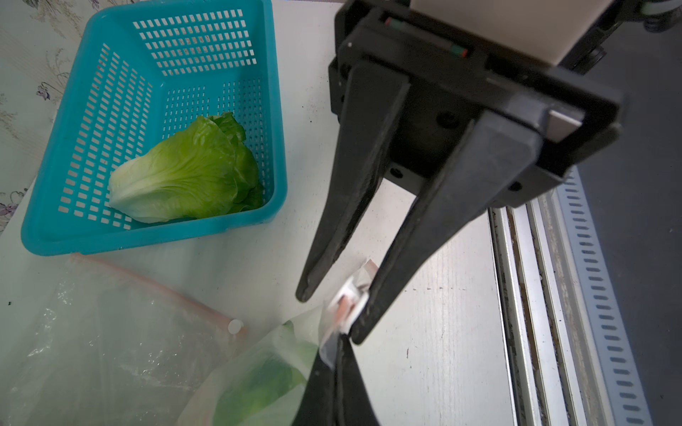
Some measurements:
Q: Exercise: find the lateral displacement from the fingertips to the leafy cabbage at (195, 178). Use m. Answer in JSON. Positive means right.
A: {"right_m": -0.162}
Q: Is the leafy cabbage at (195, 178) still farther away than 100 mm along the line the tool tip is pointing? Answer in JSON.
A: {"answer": true}
